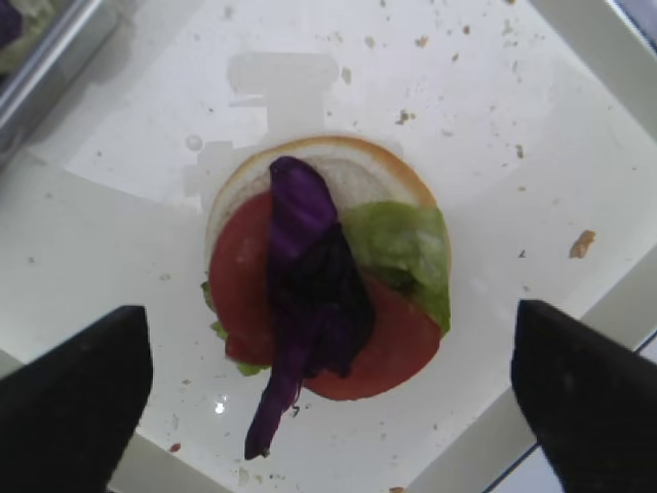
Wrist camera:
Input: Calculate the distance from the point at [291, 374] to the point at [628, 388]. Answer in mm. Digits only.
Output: 114
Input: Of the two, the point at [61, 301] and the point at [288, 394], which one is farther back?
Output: point at [61, 301]
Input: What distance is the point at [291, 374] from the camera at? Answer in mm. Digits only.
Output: 173
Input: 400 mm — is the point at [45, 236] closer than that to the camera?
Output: Yes.
